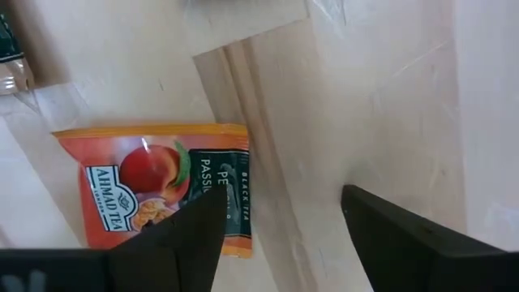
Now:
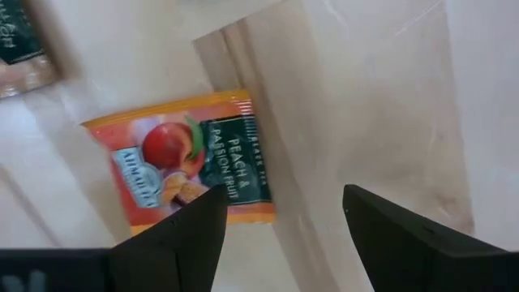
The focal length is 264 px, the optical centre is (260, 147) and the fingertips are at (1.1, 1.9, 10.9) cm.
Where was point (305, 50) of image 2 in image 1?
[312, 79]
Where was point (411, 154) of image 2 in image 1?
[412, 188]
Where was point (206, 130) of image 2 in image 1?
[194, 159]
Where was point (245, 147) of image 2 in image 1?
[233, 181]
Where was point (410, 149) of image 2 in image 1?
[411, 183]
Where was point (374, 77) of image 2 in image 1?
[380, 110]
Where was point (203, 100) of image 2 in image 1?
[196, 127]
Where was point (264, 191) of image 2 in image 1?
[245, 226]
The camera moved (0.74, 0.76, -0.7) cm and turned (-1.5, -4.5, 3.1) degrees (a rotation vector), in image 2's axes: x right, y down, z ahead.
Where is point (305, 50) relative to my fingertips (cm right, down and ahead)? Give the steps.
Same point in image 1: (312, 79)
Lens distortion: small
Without the rotation = (312, 79) rotated by (1.5, 4.5, -3.1) degrees = (330, 67)
Parallax in x = 330 - 305 = 25 px
Pixels from centre = 330 - 260 = 70 px
Depth = (focal length × move right - pixels from centre × move ahead) / parallax = (264 × 0.74 - 70 × (-0.7)) / 25 = (195.36 - (-49)) / 25 = 244.36 / 25 = 9.8 cm
Right of the camera = (x - centre x) × depth / focal length = (305 - 260) × 9.8 / 264 = 1.7 cm
Down from the camera = (y - centre y) × depth / focal length = (50 - 147) × 9.8 / 264 = -3.6 cm
From the fingertips = (right, down, depth) - fingertips = (1.7, -3.6, 9.8) - (1.1, 1.9, 10.9) = (0.6, -5.5, -1.1) cm
If I closed now, would that point be between the fingertips? no
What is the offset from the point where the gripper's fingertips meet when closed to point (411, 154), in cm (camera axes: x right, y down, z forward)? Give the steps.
Same point in image 1: (412, 188)
Lens distortion: small
Without the rotation = (412, 188) rotated by (1.5, 4.5, -3.1) degrees = (442, 174)
Parallax in x = 442 - 411 = 31 px
Pixels from centre = 442 - 260 = 182 px
Depth = (focal length × move right - pixels from centre × move ahead) / parallax = (264 × 0.74 - 182 × (-0.7)) / 31 = (195.36 - (-127.4)) / 31 = 322.76 / 31 = 10.4 cm
Right of the camera = (x - centre x) × depth / focal length = (411 - 260) × 10.4 / 264 = 5.9 cm
Down from the camera = (y - centre y) × depth / focal length = (154 - 147) × 10.4 / 264 = 0.3 cm
From the fingertips = (right, down, depth) - fingertips = (5.9, 0.3, 10.4) - (1.1, 1.9, 10.9) = (4.8, -1.6, -0.5) cm
If I closed now, would that point be between the fingertips? maybe
